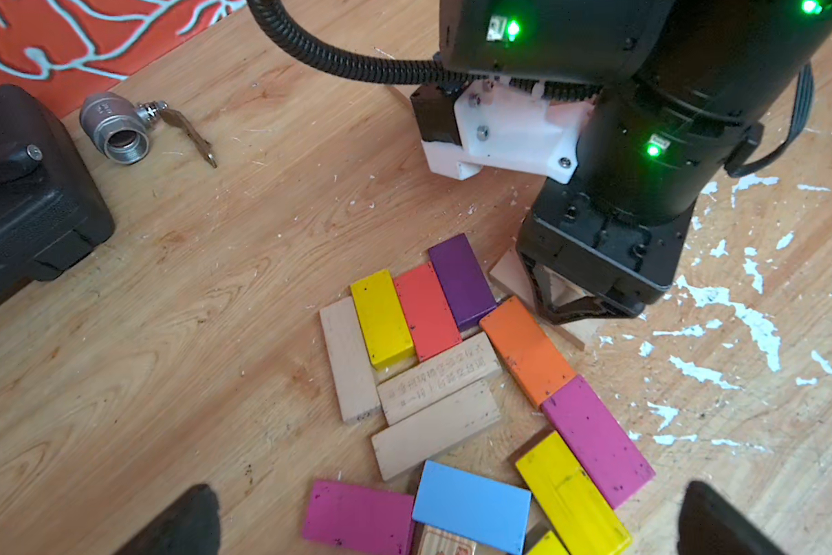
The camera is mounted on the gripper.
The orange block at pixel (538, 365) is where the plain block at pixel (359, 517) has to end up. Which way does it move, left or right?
right
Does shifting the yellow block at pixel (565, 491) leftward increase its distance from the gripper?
no
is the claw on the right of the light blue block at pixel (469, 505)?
no
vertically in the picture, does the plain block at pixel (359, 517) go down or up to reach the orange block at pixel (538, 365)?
up
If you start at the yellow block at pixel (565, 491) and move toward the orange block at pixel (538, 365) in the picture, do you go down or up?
up
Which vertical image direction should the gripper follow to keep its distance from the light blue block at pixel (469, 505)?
up
